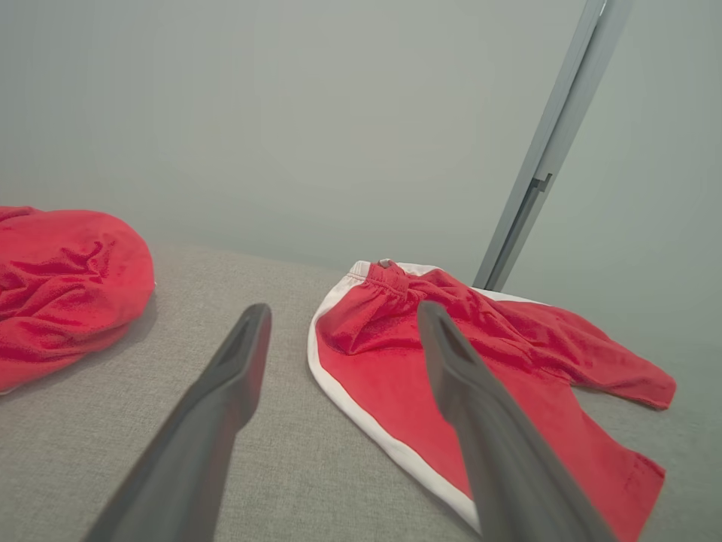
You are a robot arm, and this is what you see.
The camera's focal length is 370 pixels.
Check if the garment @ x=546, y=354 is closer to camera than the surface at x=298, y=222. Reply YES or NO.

YES

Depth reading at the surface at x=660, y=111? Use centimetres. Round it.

64 cm

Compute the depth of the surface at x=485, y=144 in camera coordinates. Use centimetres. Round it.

66 cm

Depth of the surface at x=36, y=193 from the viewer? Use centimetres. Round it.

66 cm

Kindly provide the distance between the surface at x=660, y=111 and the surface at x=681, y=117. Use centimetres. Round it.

4 cm

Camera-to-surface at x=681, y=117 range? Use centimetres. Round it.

64 cm

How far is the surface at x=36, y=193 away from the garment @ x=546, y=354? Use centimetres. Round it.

87 cm

